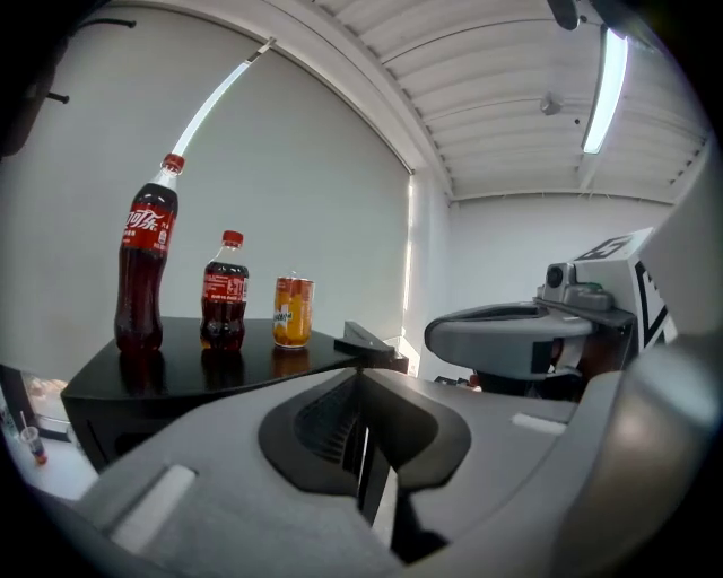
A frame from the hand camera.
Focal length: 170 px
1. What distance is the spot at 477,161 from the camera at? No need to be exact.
about 164 cm
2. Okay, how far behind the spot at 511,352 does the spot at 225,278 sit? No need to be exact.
about 11 cm
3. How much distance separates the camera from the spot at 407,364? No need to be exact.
about 27 cm
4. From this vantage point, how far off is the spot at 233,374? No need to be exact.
about 14 cm
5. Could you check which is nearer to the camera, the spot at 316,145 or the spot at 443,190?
the spot at 316,145
